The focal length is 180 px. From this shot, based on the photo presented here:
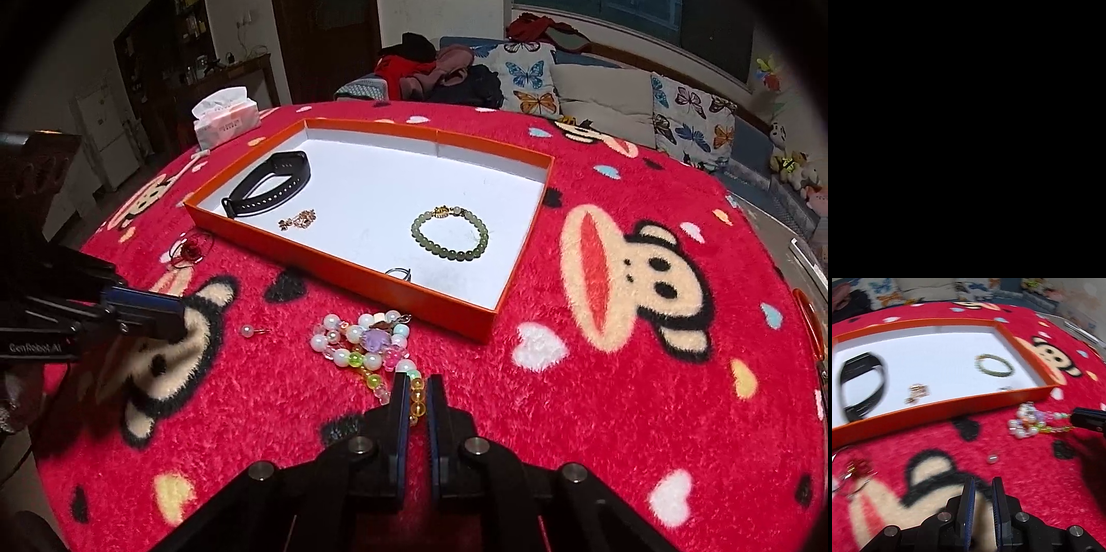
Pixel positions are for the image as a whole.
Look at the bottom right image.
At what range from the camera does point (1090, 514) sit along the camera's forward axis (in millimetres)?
137

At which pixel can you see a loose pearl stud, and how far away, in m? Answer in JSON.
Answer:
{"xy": [992, 458], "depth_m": 0.164}

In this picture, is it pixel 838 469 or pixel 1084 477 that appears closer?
pixel 838 469

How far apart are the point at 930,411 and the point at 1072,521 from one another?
179 millimetres

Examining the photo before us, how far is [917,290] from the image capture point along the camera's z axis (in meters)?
1.306

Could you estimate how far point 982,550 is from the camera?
11.0 centimetres

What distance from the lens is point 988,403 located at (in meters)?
0.191

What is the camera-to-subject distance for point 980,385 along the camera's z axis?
0.742ft

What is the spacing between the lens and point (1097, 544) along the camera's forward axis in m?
0.043

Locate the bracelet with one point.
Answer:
[1027, 423]

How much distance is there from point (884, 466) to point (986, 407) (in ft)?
0.402

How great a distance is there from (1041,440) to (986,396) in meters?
0.083

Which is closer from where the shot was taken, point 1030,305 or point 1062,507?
point 1062,507

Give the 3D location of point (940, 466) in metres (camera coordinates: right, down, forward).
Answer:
(-0.026, 0.045, 0.152)

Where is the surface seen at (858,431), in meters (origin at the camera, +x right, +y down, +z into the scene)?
(-0.101, 0.012, 0.138)

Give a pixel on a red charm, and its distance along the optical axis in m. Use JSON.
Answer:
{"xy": [854, 469], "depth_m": 0.131}

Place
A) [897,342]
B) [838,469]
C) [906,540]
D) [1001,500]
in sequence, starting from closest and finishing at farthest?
[906,540], [1001,500], [838,469], [897,342]

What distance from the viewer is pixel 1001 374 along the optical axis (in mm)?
250

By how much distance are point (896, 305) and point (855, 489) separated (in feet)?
5.268

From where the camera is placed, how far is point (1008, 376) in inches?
9.88
